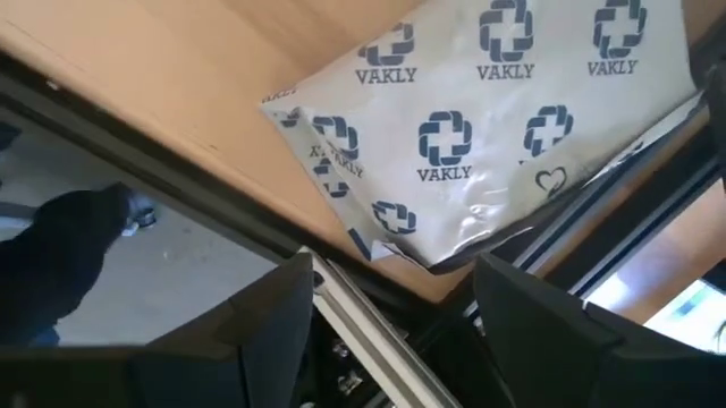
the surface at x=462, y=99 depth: 14.8 cm
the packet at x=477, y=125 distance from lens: 15.3 cm
